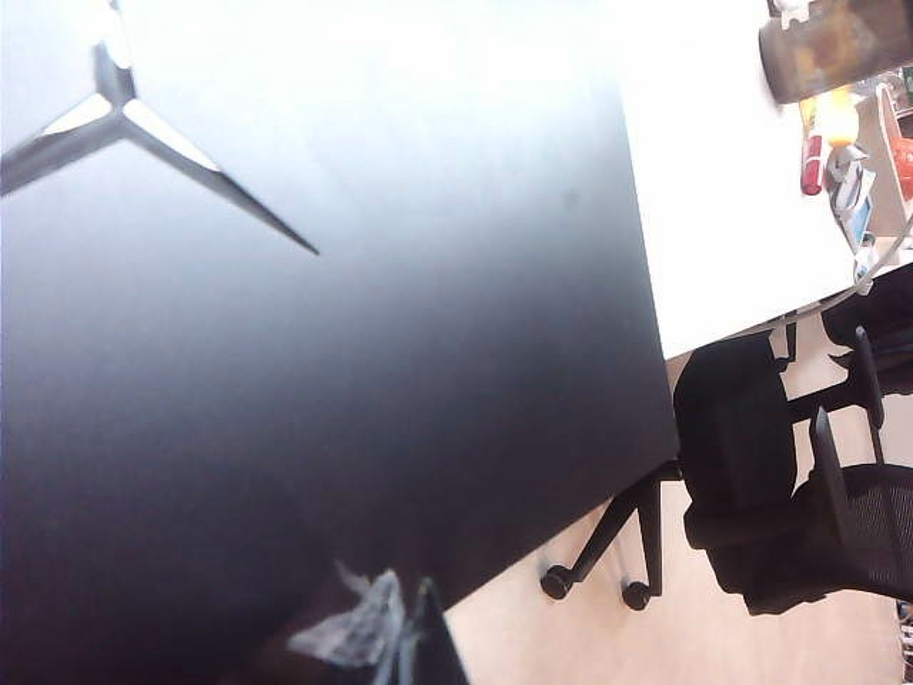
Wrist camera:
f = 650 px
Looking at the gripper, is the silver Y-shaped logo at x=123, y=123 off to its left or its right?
left
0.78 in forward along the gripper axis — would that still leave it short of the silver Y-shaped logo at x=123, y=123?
yep
